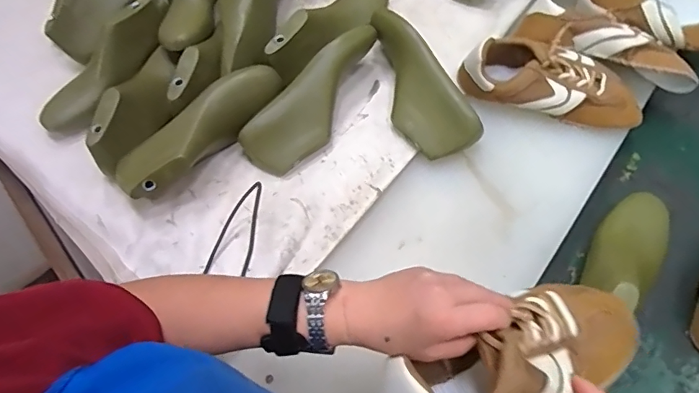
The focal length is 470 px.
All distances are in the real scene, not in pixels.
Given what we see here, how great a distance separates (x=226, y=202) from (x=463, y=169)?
339 millimetres

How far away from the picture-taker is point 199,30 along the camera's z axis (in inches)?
28.88

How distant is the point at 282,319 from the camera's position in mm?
361

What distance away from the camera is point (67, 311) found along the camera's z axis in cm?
30.0

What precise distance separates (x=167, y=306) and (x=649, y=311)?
57.8cm

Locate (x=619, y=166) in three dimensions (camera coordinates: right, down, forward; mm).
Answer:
(403, -45, 713)

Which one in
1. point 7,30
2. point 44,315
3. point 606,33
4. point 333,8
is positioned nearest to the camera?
point 44,315

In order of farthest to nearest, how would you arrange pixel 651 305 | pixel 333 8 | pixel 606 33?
pixel 333 8, pixel 606 33, pixel 651 305

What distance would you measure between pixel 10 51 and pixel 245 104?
1162 mm

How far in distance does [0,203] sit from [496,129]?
0.964 meters

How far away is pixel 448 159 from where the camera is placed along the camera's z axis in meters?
0.678

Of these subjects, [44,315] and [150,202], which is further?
[150,202]

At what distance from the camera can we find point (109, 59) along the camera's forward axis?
75.4 centimetres

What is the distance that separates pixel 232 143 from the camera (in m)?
0.710

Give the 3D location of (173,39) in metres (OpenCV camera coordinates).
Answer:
(-0.267, -0.238, 0.713)

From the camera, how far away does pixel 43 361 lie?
0.734 feet

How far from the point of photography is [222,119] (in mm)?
663

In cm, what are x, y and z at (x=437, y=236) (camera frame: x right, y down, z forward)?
(11.7, 5.4, 63.3)

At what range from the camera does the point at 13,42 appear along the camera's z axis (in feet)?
4.502

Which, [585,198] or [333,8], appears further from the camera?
[333,8]

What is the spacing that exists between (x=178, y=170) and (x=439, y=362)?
16.05 inches

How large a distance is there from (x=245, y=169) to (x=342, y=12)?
31.1 cm

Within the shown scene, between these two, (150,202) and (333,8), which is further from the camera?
(333,8)
